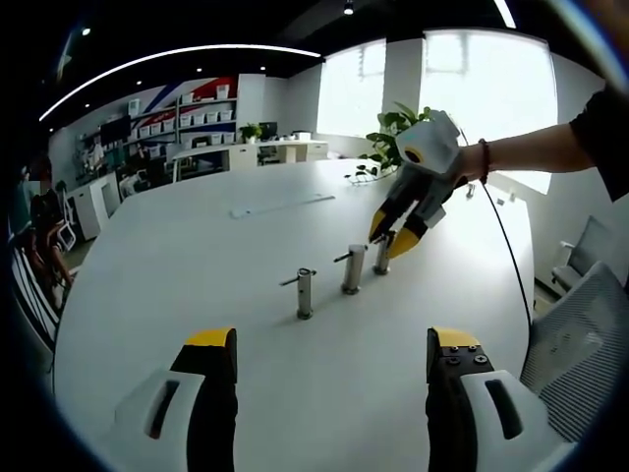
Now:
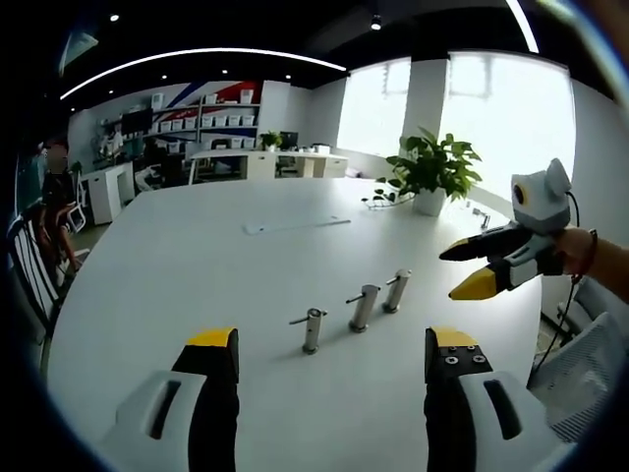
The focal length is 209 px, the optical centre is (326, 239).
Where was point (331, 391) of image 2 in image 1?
[329, 354]
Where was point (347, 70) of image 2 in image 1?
[322, 56]
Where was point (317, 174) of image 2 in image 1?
[300, 159]
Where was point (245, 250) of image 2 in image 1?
[233, 232]
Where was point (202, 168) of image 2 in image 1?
[185, 168]
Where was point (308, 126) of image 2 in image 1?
[286, 114]
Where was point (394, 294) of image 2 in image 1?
[383, 255]
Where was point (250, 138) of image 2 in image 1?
[229, 132]
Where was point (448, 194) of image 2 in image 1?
hidden
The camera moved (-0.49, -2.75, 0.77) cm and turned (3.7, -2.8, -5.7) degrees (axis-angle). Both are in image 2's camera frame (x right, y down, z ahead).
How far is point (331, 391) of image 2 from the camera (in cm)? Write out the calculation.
Match in image 1: (329, 354)
Lens distortion: too large to triangulate
Depth by eye ~ 17.0 cm
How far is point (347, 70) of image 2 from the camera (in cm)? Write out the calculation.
Match in image 1: (322, 56)
Lens distortion: too large to triangulate
Depth by eye ~ 344.4 cm
